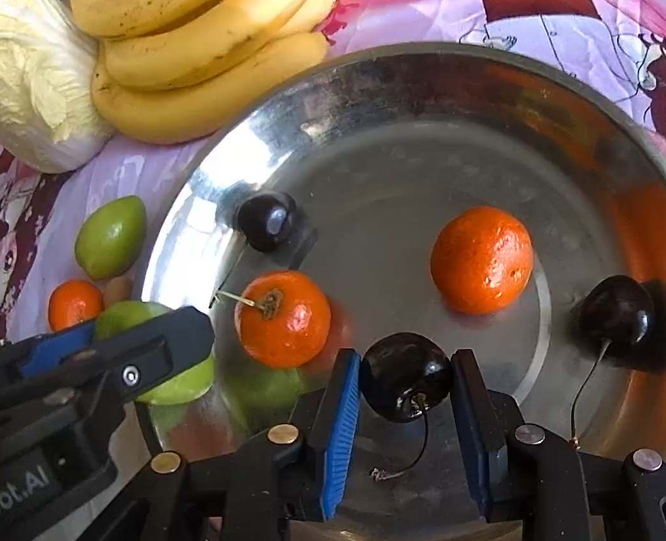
From where the camera stands, is point (x=356, y=470) or point (x=279, y=84) closer?
It's point (x=356, y=470).

How far is point (x=625, y=108) beyond point (x=615, y=438) as seen from the camera?
I'd say 37 millimeters.

From this vantage point, how far off is point (x=354, y=158)?
Somewhere near 182 millimeters.

Along the viewing direction, how far away is point (x=238, y=424)?
I'd say 158 millimeters.

Point (x=350, y=276) is how far from the camera?
About 165 millimeters from the camera.

Judging from the image, how far is point (x=279, y=84) from point (x=354, y=158)?
Somewhere around 51 millimeters.

What distance separates point (x=625, y=108) from point (x=238, y=424)?
Approximately 233 millimeters.

Point (x=356, y=470) from point (x=350, y=276), distance?
Around 79 millimeters.

